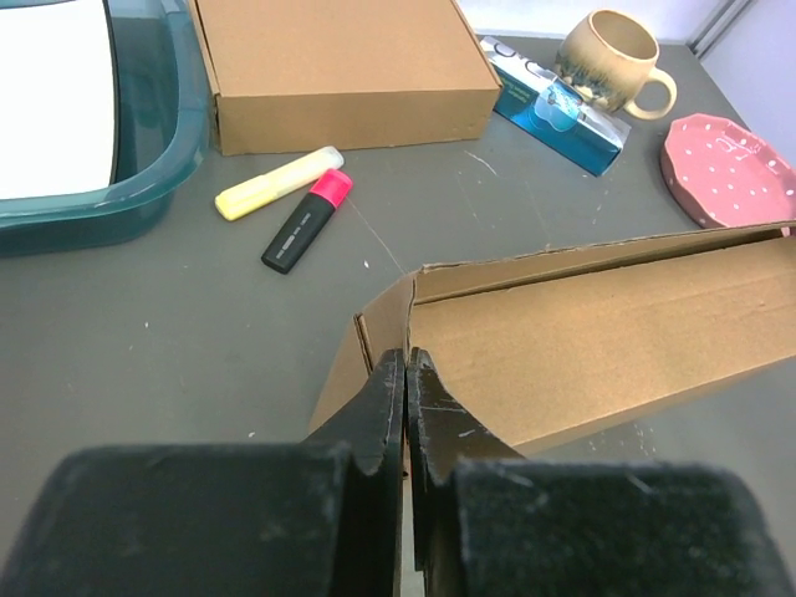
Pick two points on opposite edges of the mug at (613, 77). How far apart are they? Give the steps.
Actual size ~ 10.0 cm
Edges: (591, 103), (652, 35)
Size in the image = sqrt((652 - 591)**2 + (103 - 35)**2) = 91 px
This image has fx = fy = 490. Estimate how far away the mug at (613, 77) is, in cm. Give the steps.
Depth = focal length * actual size / size in the image = 490 * 10.0 / 91 = 53.8 cm
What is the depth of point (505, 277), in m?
0.191
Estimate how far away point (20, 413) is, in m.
0.290
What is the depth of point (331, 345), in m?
0.362
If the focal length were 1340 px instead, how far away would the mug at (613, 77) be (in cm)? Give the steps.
Depth = focal length * actual size / size in the image = 1340 * 10.0 / 91 = 147.3 cm
